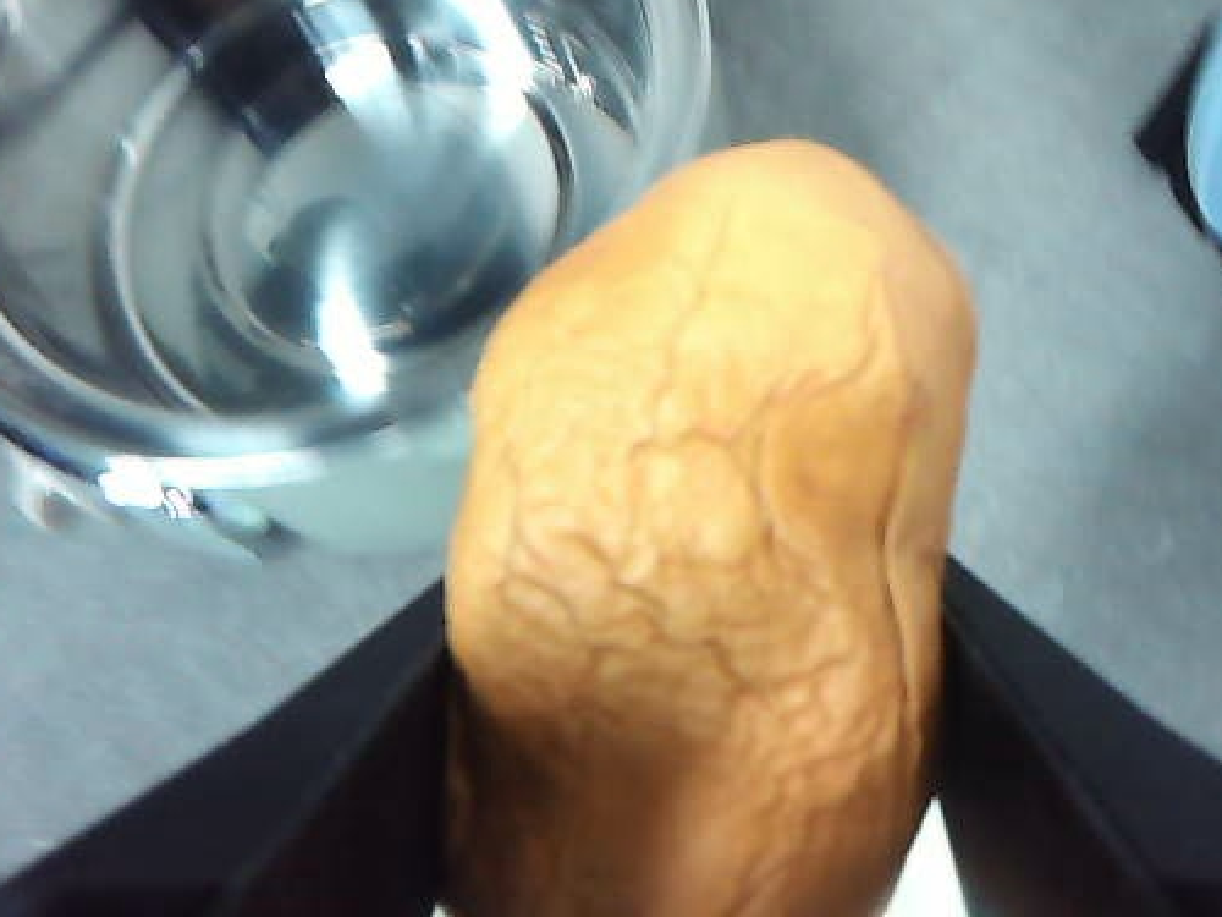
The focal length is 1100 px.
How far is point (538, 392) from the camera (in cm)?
9.8
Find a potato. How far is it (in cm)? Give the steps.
Location: (717, 404)
Edge pixels: (461, 511), (942, 560)
Apparent size = sqrt((942 - 461)^2 + (560 - 511)^2) = 483 px
Physical size ≈ 4.4 cm
Distance from the camera = focal length * physical size / apparent size = 1100 * 4.4 / 483 = 10.0 cm
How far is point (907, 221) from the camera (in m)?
0.107
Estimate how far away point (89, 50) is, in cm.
37.1
